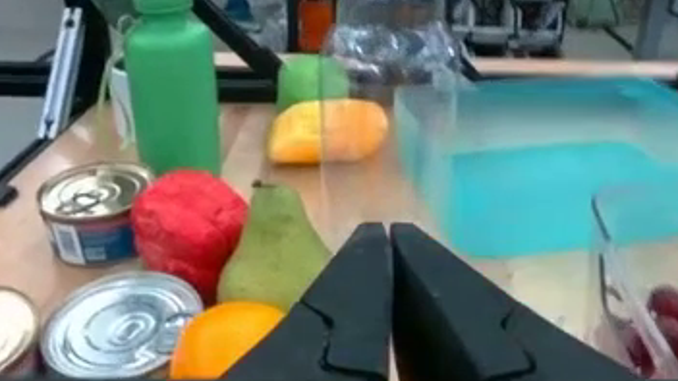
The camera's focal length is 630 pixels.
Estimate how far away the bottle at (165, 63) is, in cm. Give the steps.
Physical size ≈ 6.8 cm
Opposite edges: (126, 68), (212, 58)
Size in the image = √((212 - 126)² + (68 - 58)²) = 87 px
Distance from the camera = focal length × physical size / size in the image = 630 × 6.8 / 87 = 49.2 cm
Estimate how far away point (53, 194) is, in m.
0.448
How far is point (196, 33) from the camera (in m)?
0.497
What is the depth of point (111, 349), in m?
0.324
